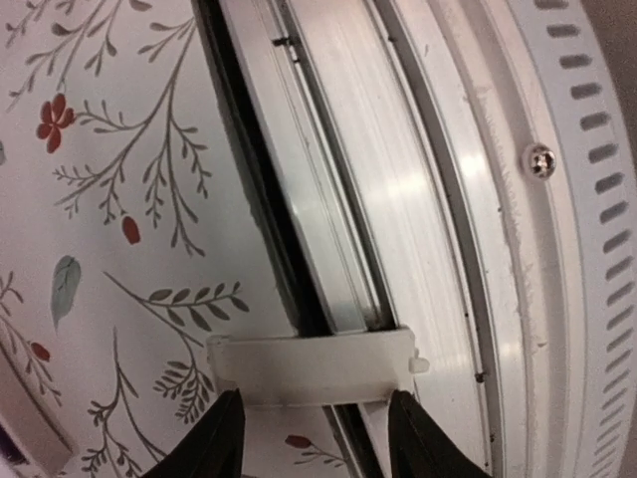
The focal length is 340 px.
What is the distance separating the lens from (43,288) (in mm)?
94

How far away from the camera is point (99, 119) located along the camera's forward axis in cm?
8.7

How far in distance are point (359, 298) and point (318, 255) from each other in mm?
17

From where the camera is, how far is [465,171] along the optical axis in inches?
3.53

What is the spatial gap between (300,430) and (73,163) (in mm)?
115

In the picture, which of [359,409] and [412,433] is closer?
[412,433]

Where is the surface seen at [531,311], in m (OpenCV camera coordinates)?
(0.071, 0.025, 0.095)

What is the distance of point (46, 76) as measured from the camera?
3.32 inches

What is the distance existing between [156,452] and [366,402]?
0.083 meters

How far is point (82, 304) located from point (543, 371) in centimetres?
16.4

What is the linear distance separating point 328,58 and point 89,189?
8.2cm

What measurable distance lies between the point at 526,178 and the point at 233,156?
0.284 ft

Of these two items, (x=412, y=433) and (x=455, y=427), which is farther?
(x=455, y=427)

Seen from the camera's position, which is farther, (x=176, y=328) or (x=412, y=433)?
(x=176, y=328)

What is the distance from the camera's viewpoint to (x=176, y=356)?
0.317ft

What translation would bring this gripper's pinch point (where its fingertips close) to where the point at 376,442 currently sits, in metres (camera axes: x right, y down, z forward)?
(0.021, 0.019, 0.008)

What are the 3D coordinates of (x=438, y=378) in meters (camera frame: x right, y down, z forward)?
(0.039, 0.047, 0.098)

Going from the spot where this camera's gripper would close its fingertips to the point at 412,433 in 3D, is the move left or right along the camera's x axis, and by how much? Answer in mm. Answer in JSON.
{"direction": "right", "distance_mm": 23}

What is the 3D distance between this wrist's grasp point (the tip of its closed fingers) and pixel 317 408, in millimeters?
8

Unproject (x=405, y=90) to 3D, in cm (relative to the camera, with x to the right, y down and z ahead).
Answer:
(2.5, -4.0, 8.7)

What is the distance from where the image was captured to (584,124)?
87 millimetres

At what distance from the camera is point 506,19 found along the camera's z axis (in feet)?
0.272

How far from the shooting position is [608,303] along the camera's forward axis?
95 millimetres

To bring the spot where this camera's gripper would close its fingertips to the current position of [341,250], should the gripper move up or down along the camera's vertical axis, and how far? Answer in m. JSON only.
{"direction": "up", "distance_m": 0.048}

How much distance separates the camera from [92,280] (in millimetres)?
93
